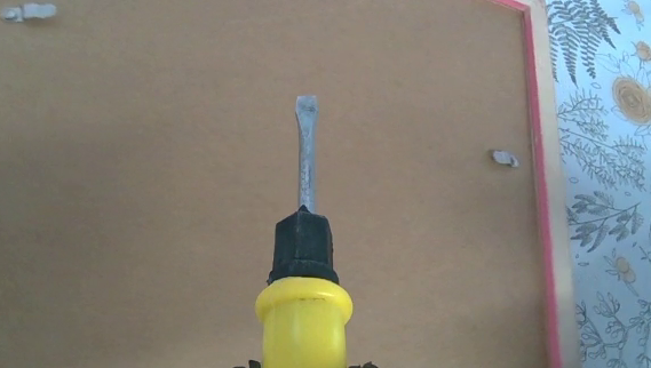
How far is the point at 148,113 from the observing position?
0.228m

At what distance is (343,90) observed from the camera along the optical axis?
11.20 inches

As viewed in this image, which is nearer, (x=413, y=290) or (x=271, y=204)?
(x=271, y=204)

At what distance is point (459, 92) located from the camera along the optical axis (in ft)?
1.059

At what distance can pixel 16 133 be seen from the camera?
0.678 ft

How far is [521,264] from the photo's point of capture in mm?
293

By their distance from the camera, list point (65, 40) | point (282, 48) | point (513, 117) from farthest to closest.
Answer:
1. point (513, 117)
2. point (282, 48)
3. point (65, 40)

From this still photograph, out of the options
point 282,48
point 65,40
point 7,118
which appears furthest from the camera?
point 282,48

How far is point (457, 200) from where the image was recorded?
29.2 cm

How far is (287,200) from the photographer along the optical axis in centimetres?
24.0

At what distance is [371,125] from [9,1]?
0.192 m

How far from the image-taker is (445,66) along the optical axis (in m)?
0.326

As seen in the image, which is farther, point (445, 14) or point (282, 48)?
point (445, 14)

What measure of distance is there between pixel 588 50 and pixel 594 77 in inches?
0.92

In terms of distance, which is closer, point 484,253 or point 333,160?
point 333,160

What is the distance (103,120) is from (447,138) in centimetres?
19.4

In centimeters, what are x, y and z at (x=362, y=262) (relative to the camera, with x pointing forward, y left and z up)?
(24.8, -1.8, -3.9)

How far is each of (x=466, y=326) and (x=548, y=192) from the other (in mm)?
113

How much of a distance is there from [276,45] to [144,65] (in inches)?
2.85

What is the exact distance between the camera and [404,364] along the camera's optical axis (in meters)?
0.236

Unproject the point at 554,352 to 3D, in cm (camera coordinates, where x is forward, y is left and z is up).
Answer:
(27.7, -12.7, -9.4)

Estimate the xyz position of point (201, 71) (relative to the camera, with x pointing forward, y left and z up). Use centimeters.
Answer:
(24.7, 6.2, 5.6)

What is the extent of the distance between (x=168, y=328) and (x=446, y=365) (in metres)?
0.138
